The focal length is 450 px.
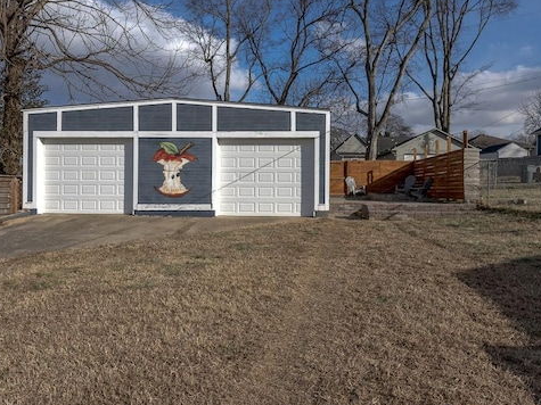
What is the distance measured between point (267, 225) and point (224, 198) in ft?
8.33

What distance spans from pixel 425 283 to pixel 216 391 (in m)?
3.04

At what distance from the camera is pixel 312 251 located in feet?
22.8

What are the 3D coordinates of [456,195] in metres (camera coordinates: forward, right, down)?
(13.16, 5.36, -0.21)

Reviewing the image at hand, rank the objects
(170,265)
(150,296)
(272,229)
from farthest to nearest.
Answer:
(272,229) > (170,265) > (150,296)

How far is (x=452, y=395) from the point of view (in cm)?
246

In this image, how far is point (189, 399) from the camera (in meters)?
2.44

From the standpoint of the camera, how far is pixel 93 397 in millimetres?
2457

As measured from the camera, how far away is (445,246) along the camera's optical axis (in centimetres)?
711

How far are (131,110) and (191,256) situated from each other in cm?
696

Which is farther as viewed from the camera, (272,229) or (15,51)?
(15,51)

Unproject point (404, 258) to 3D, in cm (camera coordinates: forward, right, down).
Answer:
(622, 184, 77)

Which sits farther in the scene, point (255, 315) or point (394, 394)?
point (255, 315)

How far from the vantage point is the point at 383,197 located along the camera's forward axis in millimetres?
17198

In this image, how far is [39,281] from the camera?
5132 millimetres

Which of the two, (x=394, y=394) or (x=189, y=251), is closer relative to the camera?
(x=394, y=394)

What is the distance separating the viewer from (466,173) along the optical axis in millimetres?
12392

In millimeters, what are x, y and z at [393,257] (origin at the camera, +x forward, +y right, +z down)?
(6325, 1708, 768)

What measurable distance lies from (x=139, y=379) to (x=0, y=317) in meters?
1.89

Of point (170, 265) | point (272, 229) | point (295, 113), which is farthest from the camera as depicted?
point (295, 113)

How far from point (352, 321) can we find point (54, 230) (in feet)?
26.7

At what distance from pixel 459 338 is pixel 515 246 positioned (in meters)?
4.24

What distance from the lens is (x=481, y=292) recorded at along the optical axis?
14.7 feet
